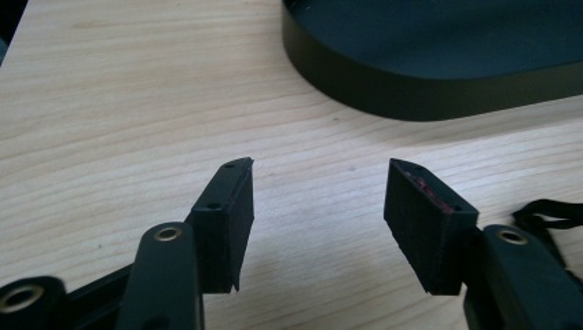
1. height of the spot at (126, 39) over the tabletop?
roughly 0.0 cm
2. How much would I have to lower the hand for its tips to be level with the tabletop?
roughly 2.1 cm
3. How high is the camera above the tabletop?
roughly 12.2 cm
